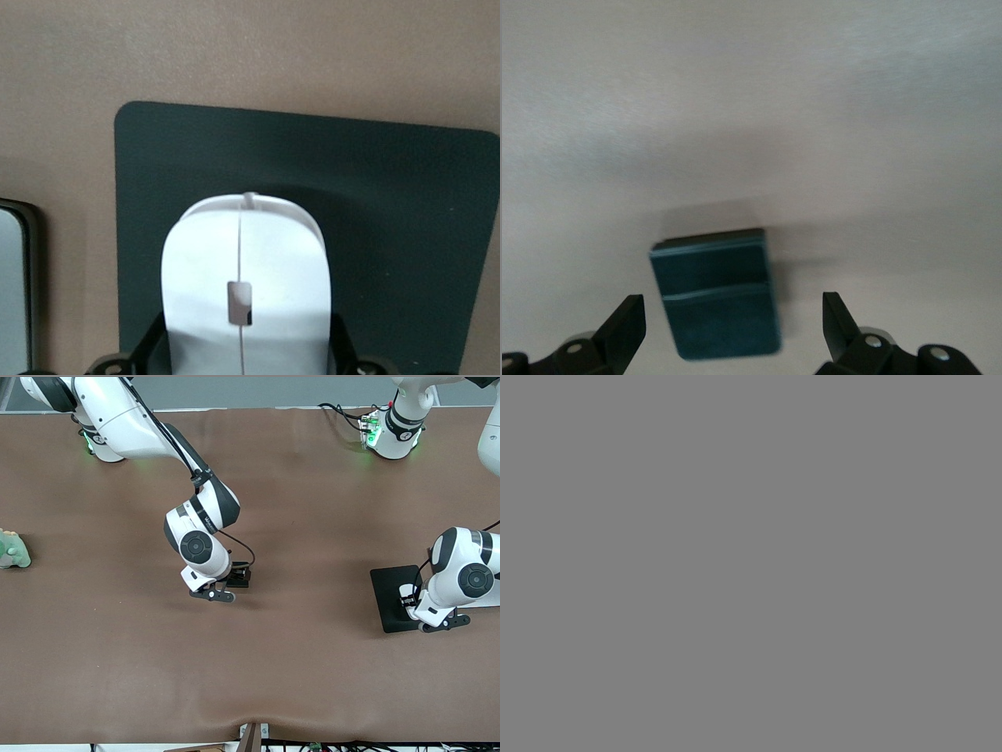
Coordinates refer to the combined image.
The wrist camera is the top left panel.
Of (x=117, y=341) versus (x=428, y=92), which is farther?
(x=117, y=341)

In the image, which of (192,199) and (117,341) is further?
(117,341)

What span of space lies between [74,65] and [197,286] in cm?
10.8

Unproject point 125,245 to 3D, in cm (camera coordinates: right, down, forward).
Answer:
(-5.7, 2.7, 18.9)

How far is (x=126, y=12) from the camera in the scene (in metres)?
0.166

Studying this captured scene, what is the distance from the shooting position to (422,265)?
167 millimetres

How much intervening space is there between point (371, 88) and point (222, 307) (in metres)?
0.101

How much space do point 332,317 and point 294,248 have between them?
42 millimetres

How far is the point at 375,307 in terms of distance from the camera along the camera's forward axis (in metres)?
0.175

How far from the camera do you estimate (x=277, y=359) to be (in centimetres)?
14.2

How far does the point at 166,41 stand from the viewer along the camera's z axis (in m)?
0.166

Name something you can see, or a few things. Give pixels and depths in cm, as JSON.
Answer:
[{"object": "white mouse", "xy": [242, 304], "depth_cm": 13.7}]

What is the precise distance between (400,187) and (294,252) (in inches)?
2.37

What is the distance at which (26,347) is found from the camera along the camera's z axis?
19.8cm

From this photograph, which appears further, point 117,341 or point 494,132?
point 117,341

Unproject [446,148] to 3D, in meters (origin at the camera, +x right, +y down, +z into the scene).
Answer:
(0.079, -0.016, 0.156)

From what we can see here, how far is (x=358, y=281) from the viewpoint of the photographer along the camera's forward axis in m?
0.173

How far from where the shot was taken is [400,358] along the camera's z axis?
0.179 meters
